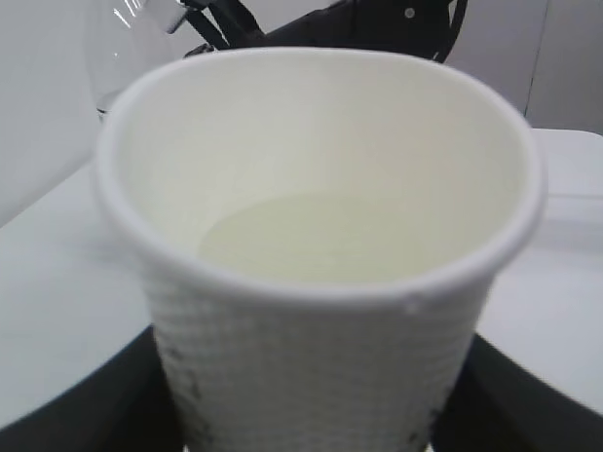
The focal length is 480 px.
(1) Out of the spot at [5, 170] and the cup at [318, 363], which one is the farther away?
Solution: The spot at [5, 170]
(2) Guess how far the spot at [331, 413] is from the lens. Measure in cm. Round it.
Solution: Approx. 8cm
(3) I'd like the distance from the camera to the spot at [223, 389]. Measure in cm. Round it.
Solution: Approx. 8cm
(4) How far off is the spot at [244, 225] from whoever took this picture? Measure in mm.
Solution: Approx. 137mm
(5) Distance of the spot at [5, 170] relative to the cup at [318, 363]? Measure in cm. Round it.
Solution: Approx. 50cm
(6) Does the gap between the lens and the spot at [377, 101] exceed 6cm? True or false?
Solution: True
